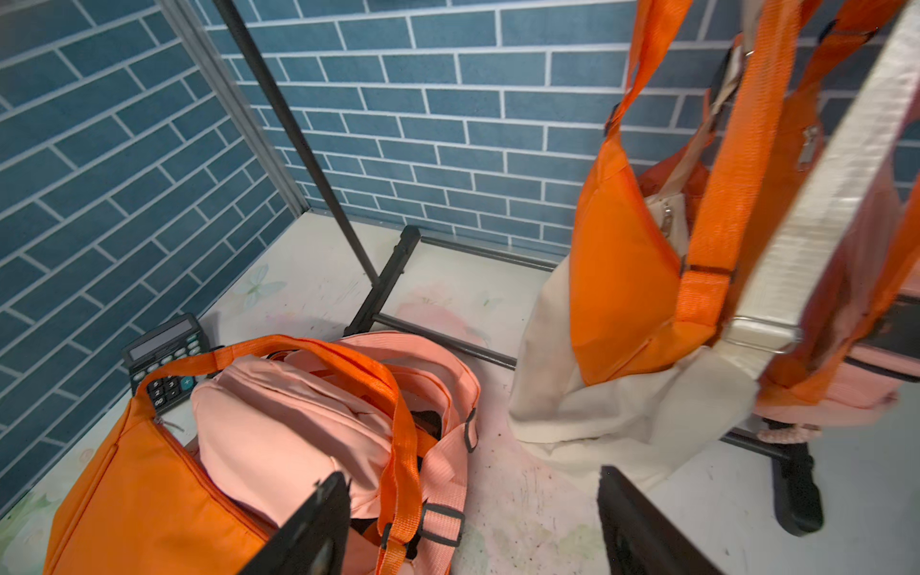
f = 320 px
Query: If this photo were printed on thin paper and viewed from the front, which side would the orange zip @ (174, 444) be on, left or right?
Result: left
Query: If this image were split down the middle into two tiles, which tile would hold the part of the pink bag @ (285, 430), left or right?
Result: left
